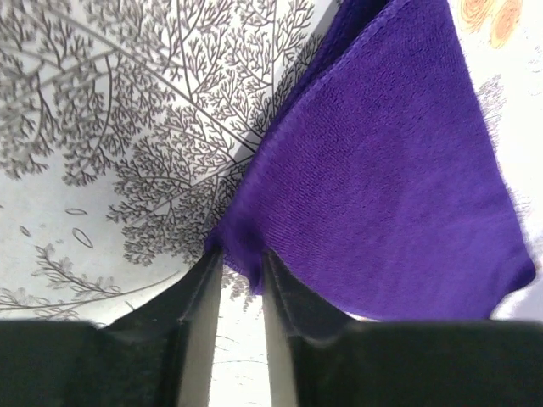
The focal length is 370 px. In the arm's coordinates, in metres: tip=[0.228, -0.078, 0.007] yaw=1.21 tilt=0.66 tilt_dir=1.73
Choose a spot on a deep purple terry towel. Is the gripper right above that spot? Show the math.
Deep purple terry towel: at (373, 199)
Spot straight below the gripper: (235, 250)
Gap right in the picture ≈ 0.088 m
Gap up in the picture ≈ -0.005 m, after correcting for the viewing angle (in raw pixels, the point is above the landing spot)
Picture right, in the arm's axes = (cos(yaw), sin(yaw)) = (cos(1.21), sin(1.21)) = (0.353, 0.936)
Picture up, in the arm's axes = (-sin(yaw), cos(yaw)) = (-0.936, 0.353)
Move = gap right × picture right + gap up × picture up = 0.088 × (0.353, 0.936) + (-0.005) × (-0.936, 0.353) = (0.036, 0.081) m
New position = tip + move = (0.228, -0.078) + (0.036, 0.081) = (0.264, 0.003) m
Distance to move = √(0.036² + 0.081²) = 0.089 m
Lined up (within 0.02 m)? 0.089 ≥ 0.02, so no
